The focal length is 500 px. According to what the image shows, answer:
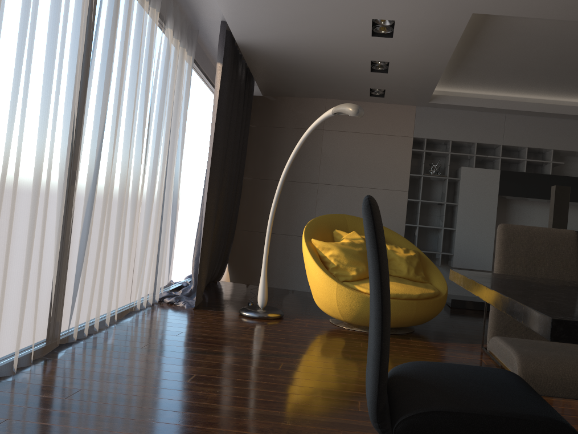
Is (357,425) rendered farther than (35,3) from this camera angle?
No

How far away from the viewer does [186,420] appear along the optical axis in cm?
220

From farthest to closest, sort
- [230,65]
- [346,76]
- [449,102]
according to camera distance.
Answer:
1. [449,102]
2. [346,76]
3. [230,65]

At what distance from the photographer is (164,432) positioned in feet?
6.79

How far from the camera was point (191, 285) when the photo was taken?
5.13m

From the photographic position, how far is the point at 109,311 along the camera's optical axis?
3.69 m

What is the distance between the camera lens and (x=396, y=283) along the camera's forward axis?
4.30 metres

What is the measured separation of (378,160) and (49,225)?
4.31 metres

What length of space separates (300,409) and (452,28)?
3022 millimetres

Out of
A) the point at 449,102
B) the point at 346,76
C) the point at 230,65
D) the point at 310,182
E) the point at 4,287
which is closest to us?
the point at 4,287

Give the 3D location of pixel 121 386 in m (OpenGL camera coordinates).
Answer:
(-0.81, -0.83, -2.55)

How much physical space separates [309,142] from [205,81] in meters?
1.47

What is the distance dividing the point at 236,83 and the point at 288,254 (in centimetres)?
223

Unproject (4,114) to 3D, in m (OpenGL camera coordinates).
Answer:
(-1.24, 0.45, -2.34)

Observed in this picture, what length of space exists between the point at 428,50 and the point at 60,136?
9.99ft

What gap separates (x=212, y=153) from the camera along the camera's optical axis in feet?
16.3

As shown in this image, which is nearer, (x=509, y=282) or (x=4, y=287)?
(x=509, y=282)

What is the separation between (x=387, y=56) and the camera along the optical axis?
15.1ft

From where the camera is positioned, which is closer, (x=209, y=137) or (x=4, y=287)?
(x=4, y=287)

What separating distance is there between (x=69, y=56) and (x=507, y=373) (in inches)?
104

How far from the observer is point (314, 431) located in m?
2.15

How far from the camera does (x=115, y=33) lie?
10.7ft

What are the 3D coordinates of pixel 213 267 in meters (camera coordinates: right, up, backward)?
(-0.83, -0.56, -5.70)
